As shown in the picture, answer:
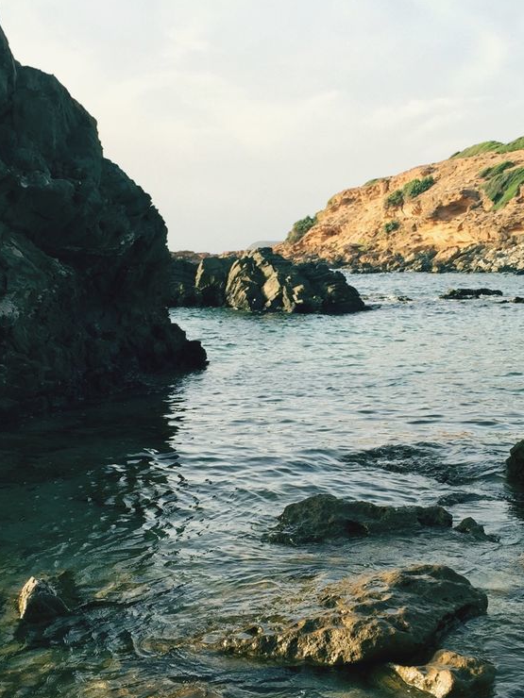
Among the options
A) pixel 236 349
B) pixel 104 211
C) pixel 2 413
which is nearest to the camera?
pixel 2 413

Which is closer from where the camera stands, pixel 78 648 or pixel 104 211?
pixel 78 648

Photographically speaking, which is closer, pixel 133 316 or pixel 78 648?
pixel 78 648

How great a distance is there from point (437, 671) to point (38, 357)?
15572 mm

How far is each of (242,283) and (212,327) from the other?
1353 cm

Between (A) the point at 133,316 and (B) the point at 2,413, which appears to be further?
(A) the point at 133,316

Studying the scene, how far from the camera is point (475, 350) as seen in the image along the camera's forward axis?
3298 centimetres

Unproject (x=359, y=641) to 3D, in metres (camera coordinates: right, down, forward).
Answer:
(0.92, 2.79, 7.42)

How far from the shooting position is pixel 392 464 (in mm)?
15232

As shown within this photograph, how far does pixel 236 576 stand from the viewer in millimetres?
9839

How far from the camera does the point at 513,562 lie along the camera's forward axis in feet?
33.2

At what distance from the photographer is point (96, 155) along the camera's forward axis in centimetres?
2418

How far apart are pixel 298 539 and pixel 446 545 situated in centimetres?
204

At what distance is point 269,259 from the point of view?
61.2 meters

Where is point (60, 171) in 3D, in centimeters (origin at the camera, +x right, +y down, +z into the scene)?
(-568, -503, 2275)

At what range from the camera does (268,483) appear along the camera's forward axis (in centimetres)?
1423

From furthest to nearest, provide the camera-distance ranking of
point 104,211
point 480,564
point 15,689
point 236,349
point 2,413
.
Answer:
point 236,349 → point 104,211 → point 2,413 → point 480,564 → point 15,689

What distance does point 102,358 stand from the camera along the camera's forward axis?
2352cm

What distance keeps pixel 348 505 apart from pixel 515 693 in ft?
16.7

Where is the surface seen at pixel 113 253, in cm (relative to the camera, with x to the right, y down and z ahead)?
(-452, -292, 2446)

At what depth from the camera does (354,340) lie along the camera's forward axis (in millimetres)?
38549

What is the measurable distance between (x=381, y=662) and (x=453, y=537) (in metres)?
3.98

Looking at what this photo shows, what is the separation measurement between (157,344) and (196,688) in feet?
69.3
